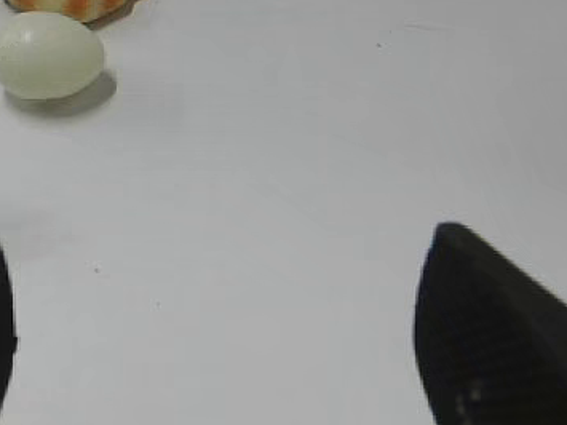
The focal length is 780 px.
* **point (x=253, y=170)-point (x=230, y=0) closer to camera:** Point (x=253, y=170)
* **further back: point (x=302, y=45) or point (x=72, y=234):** Point (x=302, y=45)
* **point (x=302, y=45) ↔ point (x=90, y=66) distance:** 13.0 cm
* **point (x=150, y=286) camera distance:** 37.2 cm
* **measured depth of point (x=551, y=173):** 43.3 cm
